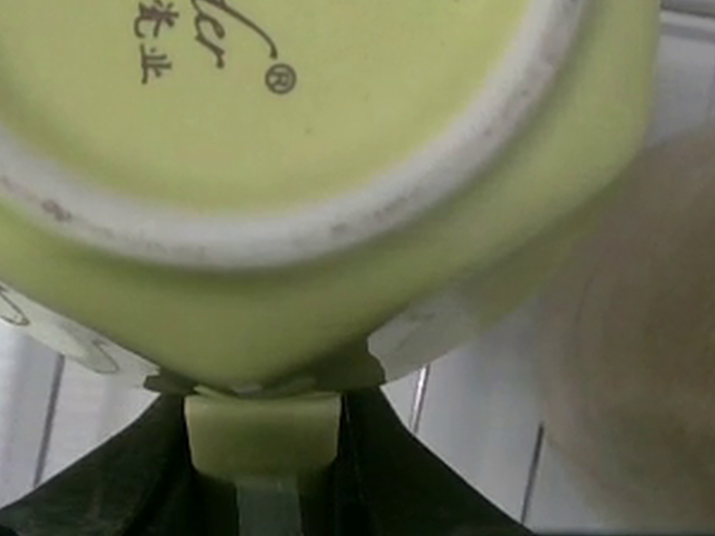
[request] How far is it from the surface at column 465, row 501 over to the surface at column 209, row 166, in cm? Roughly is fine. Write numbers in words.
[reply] four centimetres
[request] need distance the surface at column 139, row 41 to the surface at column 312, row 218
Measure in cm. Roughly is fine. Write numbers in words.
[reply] two centimetres
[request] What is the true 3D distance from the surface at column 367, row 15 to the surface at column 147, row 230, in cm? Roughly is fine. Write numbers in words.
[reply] three centimetres
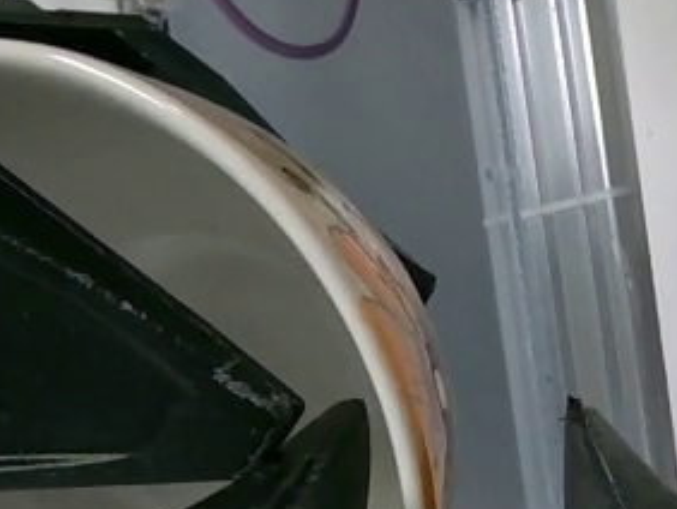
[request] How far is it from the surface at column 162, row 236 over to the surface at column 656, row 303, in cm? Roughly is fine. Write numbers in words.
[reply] twenty-six centimetres
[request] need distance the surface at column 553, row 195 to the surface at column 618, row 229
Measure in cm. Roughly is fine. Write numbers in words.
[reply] four centimetres
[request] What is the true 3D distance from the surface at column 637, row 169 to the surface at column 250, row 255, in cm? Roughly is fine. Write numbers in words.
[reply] twenty-five centimetres
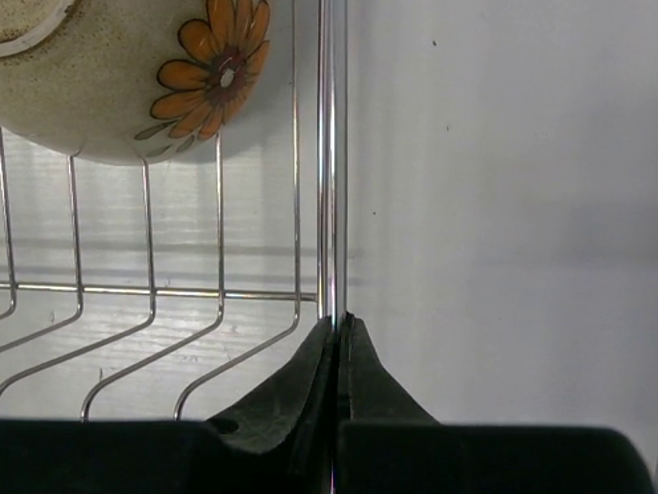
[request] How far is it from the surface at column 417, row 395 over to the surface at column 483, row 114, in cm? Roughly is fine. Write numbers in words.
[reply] thirteen centimetres
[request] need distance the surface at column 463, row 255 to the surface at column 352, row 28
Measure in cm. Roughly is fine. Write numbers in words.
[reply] ten centimetres
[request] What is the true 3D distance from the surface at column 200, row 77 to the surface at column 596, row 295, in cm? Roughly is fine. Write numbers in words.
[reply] eighteen centimetres
